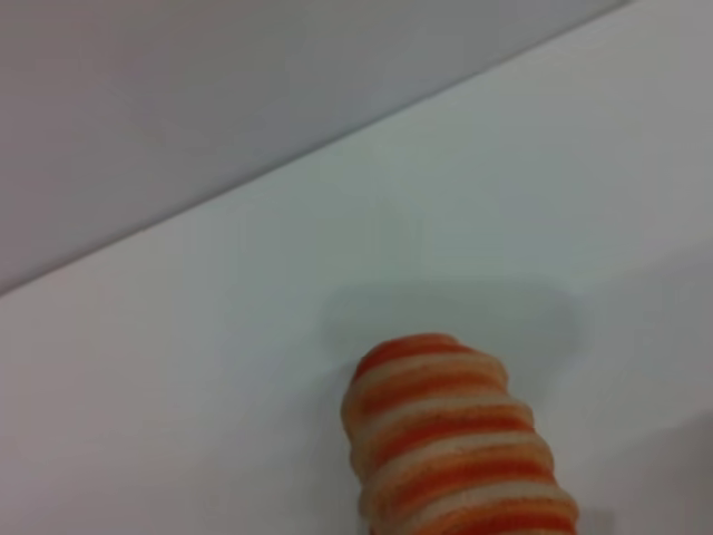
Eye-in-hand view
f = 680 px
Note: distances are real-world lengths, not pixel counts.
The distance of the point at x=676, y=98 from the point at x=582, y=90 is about 42 mm.
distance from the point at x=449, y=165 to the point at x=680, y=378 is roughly 136 mm
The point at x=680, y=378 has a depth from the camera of 264 mm.
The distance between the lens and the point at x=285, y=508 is 274 mm.
